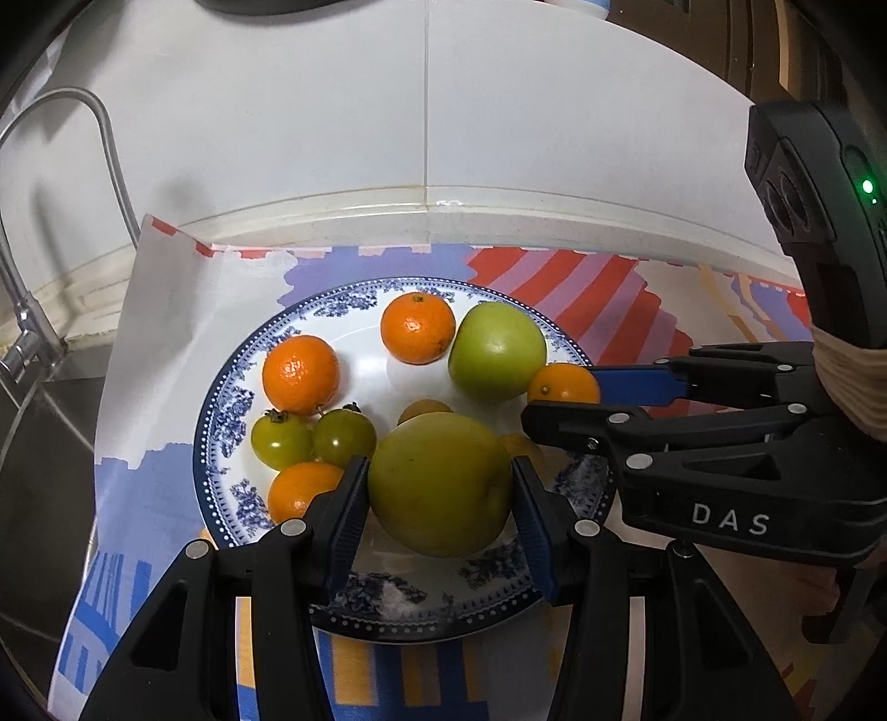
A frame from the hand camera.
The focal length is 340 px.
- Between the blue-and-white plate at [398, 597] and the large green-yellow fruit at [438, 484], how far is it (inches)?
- ~2.1 in
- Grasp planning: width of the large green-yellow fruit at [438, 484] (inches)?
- 1.7 in
